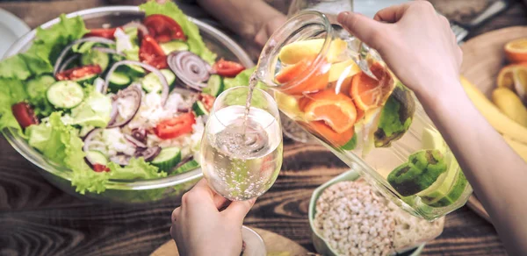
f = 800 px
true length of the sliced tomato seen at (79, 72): 5.4 cm
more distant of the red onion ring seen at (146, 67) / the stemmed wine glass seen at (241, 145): the red onion ring
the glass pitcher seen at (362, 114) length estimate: 24.6 cm
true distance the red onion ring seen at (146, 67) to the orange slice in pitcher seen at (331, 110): 28.7 cm
